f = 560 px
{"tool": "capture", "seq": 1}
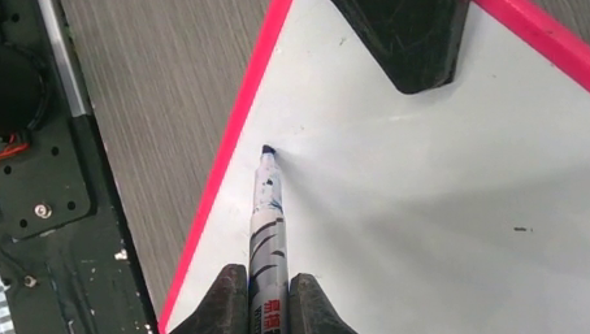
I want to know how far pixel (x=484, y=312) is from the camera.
16.2 cm.

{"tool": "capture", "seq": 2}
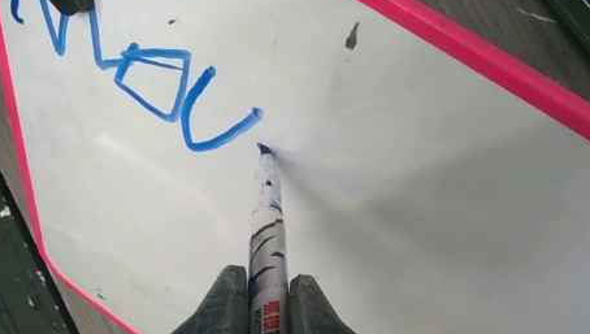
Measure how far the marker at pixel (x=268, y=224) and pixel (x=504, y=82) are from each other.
6.7 cm.

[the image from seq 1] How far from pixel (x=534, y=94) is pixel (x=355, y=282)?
9.2 cm.

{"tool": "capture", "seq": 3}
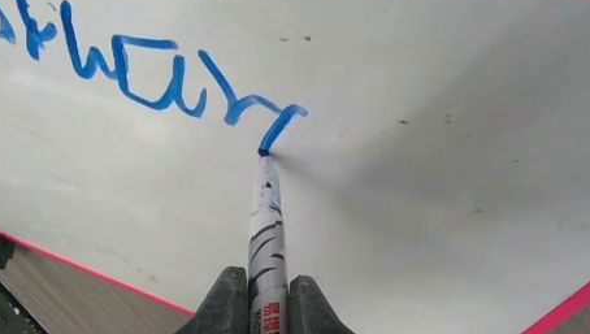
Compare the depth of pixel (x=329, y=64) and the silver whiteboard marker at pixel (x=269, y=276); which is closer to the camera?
The silver whiteboard marker at pixel (x=269, y=276).

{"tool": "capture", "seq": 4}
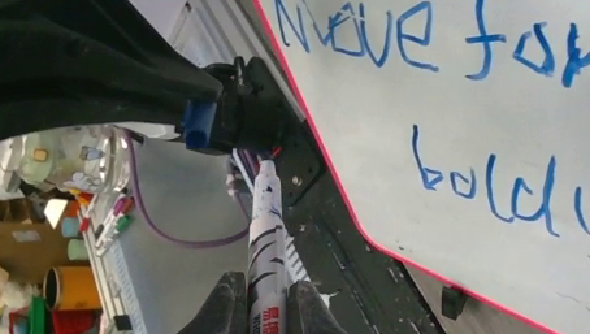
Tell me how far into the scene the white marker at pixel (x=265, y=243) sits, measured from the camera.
14.9 cm.

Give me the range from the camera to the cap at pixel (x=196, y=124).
25.3 cm.

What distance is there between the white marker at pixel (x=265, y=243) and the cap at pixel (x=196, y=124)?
11.7 cm.

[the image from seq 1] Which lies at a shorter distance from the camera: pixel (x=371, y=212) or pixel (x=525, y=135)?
Pixel (x=525, y=135).

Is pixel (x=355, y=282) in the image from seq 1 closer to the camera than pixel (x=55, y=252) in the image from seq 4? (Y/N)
Y.

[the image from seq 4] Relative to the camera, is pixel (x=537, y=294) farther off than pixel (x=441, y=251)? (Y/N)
N.

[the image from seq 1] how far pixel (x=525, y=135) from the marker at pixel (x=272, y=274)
6.7 cm.

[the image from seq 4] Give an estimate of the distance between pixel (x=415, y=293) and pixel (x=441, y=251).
9.4 cm.

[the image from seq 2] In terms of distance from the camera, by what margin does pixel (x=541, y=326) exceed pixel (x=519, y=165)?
2.2 cm.

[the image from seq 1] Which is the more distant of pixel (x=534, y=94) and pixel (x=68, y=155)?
Pixel (x=68, y=155).

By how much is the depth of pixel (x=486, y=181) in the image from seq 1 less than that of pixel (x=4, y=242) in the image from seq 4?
271.2 cm.

